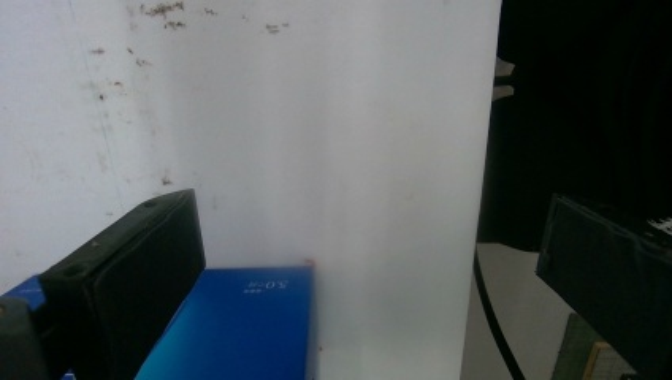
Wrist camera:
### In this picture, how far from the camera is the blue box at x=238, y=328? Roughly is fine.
23 centimeters

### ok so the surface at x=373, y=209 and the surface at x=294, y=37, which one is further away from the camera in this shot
the surface at x=373, y=209

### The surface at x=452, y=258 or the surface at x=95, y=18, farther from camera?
the surface at x=452, y=258

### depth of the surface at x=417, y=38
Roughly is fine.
25 centimeters

